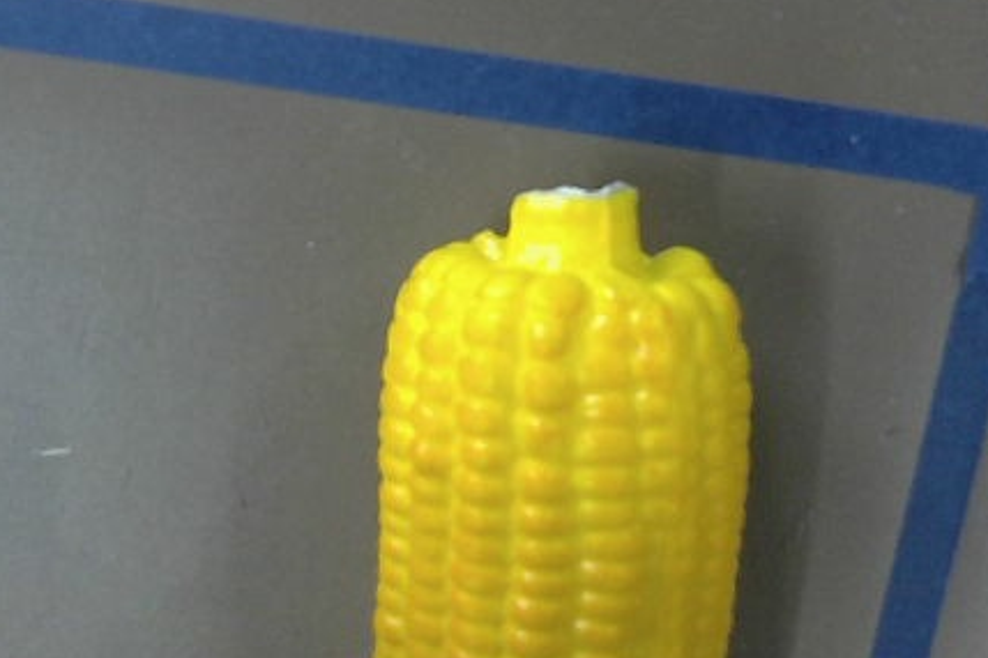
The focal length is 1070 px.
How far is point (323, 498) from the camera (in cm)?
17.5
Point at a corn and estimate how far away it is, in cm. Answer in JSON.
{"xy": [567, 394], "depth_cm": 13.0}
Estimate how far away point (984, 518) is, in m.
0.175
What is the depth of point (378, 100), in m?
0.164
